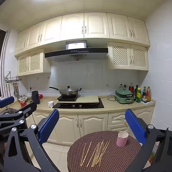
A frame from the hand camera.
Of the pink cup seen at (122, 139) and the lidded wok seen at (69, 91), the lower depth value goes to the pink cup.
The depth of the white mug seen at (51, 103) is 43.9in.
The distance between the lens and the kitchen counter seen at (110, 104) is 45.3in.
The range from the camera to the spot at (56, 97) is 61.4in.
